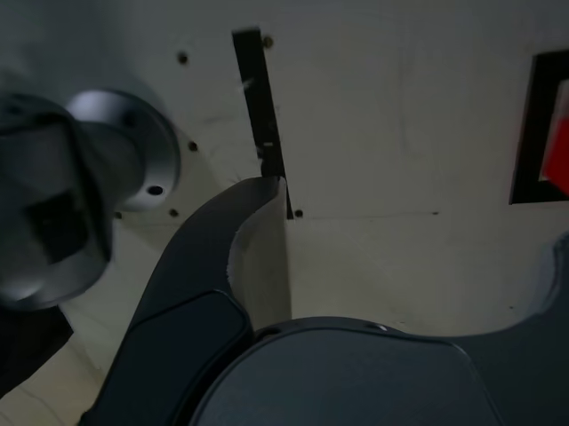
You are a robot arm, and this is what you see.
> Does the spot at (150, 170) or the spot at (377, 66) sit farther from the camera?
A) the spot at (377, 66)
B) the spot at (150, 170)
B)
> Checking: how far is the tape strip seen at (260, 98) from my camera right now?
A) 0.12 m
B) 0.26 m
B)
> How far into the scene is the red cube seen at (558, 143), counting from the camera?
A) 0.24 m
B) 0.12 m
A)
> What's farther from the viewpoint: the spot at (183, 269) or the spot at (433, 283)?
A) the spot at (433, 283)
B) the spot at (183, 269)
A)
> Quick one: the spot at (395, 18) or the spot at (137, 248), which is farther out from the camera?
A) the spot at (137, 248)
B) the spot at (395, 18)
A)
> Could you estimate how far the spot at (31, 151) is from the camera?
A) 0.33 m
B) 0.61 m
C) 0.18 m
C)
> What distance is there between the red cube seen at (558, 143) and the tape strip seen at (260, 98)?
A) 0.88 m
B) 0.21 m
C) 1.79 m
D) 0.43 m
B)
